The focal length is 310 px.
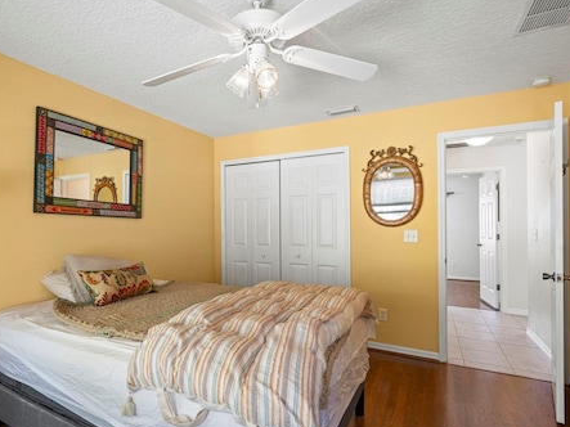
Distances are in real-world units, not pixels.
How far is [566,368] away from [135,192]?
160 inches

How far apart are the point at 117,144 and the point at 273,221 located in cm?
195

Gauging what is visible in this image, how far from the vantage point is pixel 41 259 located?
2086 mm

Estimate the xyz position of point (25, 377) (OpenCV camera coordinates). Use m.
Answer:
(-1.40, 0.88, 1.44)

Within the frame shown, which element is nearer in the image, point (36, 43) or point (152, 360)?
point (152, 360)

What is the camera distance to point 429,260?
328 centimetres

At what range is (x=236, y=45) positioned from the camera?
168 cm

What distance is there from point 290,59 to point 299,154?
2059 millimetres

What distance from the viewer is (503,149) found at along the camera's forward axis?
5331mm

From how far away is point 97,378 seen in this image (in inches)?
46.4

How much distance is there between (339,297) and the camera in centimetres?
195

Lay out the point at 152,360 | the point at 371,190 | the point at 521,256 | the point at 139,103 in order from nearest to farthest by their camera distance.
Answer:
the point at 152,360, the point at 139,103, the point at 371,190, the point at 521,256

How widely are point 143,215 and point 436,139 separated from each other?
2.98m

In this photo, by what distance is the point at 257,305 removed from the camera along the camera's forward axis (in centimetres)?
173

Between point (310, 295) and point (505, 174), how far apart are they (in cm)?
461

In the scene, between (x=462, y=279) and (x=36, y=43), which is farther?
(x=462, y=279)

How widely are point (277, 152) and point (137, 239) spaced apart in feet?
6.39

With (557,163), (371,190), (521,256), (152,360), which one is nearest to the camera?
(152,360)

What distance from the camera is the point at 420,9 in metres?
1.96

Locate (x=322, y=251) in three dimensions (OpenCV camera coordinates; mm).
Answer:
(383, 450, 3678)

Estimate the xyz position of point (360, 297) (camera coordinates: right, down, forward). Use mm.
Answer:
(469, 559, 2117)

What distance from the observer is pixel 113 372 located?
1.15 meters

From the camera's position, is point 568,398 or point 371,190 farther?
point 371,190
